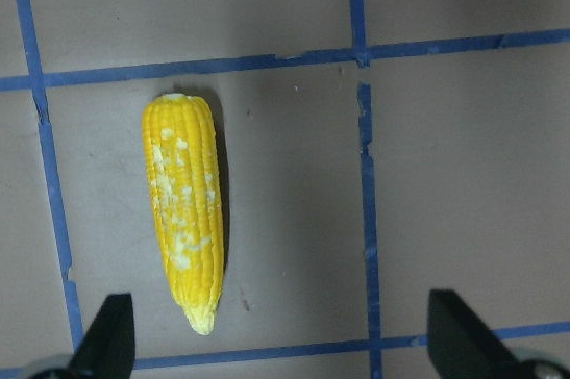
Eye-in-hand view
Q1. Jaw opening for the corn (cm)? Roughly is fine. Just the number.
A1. 5

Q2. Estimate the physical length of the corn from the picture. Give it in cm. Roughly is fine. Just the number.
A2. 17

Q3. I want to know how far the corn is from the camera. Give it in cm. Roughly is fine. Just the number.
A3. 31

